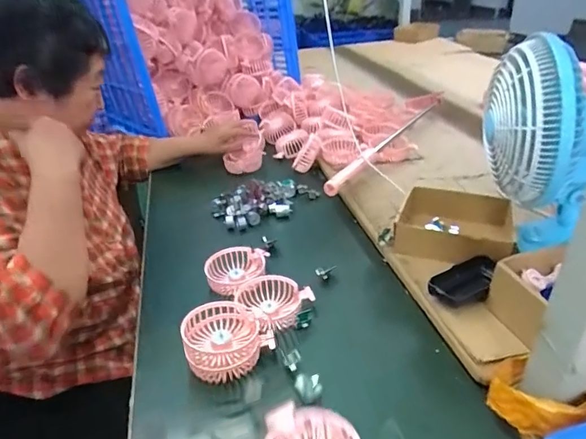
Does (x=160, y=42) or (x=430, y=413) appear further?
(x=160, y=42)

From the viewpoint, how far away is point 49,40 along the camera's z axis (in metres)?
0.70

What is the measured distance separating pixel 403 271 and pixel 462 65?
3.722ft

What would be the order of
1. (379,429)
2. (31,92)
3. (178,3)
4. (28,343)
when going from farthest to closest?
1. (178,3)
2. (31,92)
3. (28,343)
4. (379,429)

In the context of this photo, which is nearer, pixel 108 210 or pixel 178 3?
pixel 108 210

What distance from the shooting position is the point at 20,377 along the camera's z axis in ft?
2.25

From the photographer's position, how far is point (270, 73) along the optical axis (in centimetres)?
123.6

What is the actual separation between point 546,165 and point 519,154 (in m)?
0.03

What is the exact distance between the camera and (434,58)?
1542 mm

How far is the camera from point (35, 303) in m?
0.53

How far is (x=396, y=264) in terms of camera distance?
0.65 metres

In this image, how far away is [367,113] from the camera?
1.03m

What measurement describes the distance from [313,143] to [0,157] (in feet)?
1.87

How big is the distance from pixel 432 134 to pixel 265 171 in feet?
1.31

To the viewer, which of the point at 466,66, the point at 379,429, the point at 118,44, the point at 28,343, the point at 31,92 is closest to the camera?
the point at 379,429

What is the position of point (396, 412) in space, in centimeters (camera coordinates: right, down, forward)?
(10.7, 20.0, 45.2)

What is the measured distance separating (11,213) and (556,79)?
69.9 cm

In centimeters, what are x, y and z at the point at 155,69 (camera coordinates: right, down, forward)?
(-35.7, -38.9, 113.3)

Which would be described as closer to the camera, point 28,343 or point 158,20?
point 28,343

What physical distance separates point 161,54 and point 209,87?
0.14 m

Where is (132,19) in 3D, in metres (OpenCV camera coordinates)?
(-0.388, -0.483, 1.054)

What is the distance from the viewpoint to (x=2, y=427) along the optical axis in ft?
2.48

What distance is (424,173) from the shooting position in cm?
89.4
